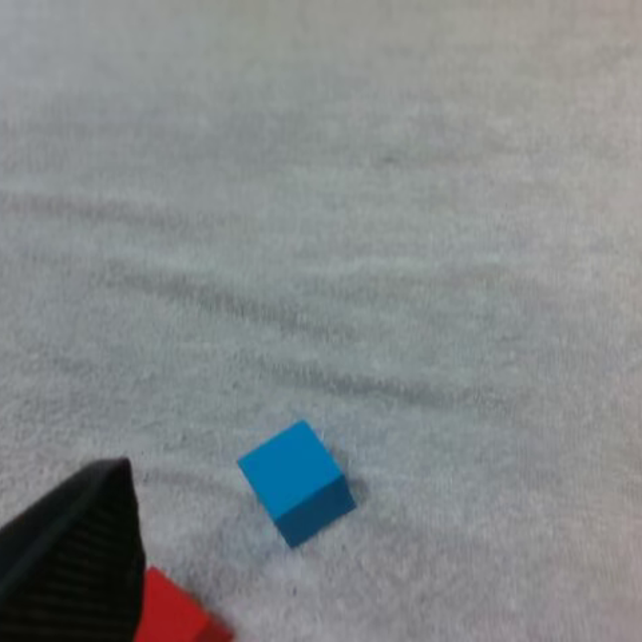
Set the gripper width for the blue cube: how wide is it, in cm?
3.6
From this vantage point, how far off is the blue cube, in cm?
37.0
